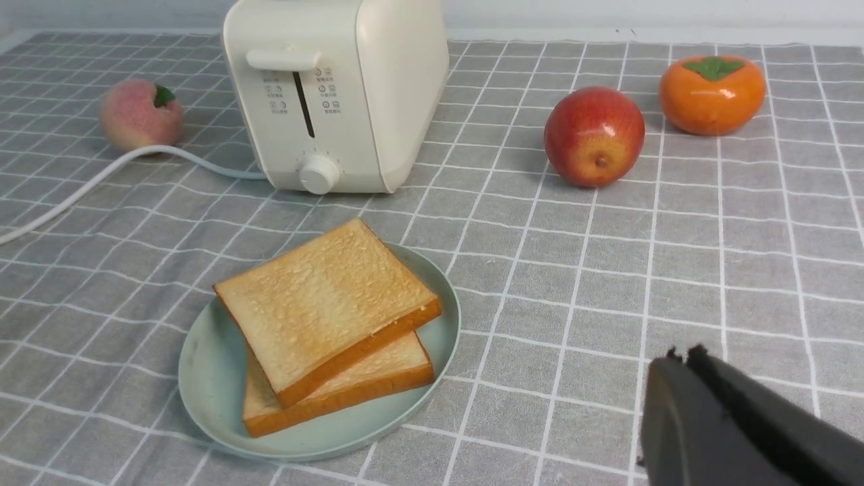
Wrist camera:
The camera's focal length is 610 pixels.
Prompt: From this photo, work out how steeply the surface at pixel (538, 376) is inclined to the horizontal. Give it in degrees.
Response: 0 degrees

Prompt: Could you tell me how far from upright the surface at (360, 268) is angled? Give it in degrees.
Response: 88 degrees

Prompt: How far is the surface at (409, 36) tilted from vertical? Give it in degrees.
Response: 2 degrees

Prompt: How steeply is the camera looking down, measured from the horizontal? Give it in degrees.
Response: 40 degrees

